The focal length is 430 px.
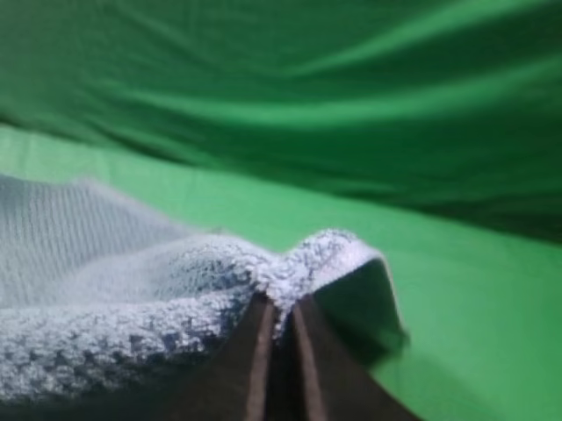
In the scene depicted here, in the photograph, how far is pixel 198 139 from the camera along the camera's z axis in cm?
54.4

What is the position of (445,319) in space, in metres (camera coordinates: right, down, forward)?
(0.155, 0.114, 0.411)

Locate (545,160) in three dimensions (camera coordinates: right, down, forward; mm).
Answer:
(250, -37, 412)

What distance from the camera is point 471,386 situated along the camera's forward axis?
14.89 inches

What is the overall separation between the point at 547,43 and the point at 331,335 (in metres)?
0.330

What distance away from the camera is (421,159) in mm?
458

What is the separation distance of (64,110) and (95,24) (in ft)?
0.551

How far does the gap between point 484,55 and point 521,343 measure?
0.256m

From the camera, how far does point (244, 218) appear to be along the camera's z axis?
483 millimetres

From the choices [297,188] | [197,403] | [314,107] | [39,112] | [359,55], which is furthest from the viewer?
[39,112]

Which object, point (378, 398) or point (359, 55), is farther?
point (359, 55)

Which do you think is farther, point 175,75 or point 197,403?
point 175,75

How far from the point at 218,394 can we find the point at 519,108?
0.388 metres

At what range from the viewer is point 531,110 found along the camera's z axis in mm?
372

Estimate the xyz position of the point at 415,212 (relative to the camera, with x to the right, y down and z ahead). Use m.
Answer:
(0.148, 0.015, 0.477)

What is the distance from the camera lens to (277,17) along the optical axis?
376mm

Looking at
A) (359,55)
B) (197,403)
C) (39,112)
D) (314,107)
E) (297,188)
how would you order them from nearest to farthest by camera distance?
(197,403)
(359,55)
(314,107)
(297,188)
(39,112)

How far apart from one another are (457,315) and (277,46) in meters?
0.304

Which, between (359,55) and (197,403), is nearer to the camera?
(197,403)

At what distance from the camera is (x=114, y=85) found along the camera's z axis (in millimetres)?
508

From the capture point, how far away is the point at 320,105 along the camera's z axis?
17.32 inches

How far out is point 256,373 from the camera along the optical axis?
0.258 feet

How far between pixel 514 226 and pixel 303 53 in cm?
28.8
